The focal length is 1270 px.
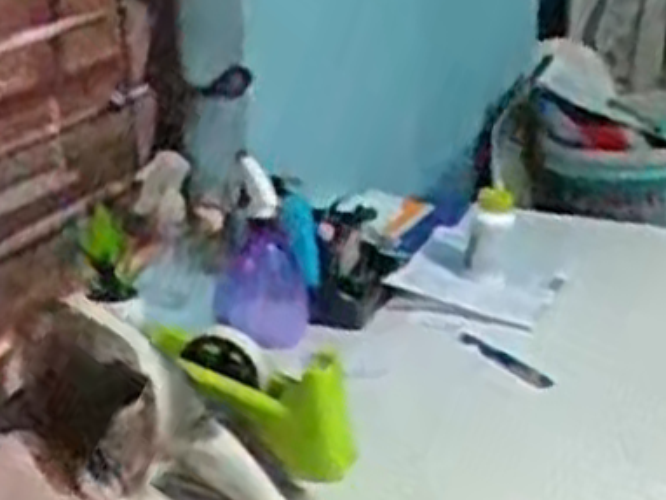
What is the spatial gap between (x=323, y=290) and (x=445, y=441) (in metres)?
0.22

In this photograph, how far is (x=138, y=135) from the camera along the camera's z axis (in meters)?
1.39

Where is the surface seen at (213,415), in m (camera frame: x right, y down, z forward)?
(-0.087, 0.121, 0.931)

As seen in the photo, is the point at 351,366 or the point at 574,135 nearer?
the point at 351,366

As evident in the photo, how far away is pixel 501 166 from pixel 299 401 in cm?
71.8

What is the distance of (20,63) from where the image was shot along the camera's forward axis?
143.4 centimetres

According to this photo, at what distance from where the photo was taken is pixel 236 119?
1295 mm

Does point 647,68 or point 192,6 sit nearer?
point 192,6

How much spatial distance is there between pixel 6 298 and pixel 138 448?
17.03 inches

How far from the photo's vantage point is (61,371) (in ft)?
2.62

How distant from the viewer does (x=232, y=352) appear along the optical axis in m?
1.08

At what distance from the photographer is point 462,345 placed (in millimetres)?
1340

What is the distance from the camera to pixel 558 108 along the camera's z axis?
1.69 metres

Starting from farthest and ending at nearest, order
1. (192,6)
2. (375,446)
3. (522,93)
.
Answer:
(522,93)
(375,446)
(192,6)

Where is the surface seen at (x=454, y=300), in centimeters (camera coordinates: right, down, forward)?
(13.4, 5.6, 140.4)

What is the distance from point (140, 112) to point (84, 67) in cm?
8.3

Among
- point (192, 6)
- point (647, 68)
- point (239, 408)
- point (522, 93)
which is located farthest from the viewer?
point (647, 68)

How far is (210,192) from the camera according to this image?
1324mm

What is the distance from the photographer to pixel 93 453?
32.43 inches

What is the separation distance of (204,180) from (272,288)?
0.428 ft

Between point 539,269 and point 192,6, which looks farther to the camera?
point 539,269

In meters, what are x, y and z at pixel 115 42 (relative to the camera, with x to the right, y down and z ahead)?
(-0.225, -0.215, 1.367)

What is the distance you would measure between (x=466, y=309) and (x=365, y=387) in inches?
5.60
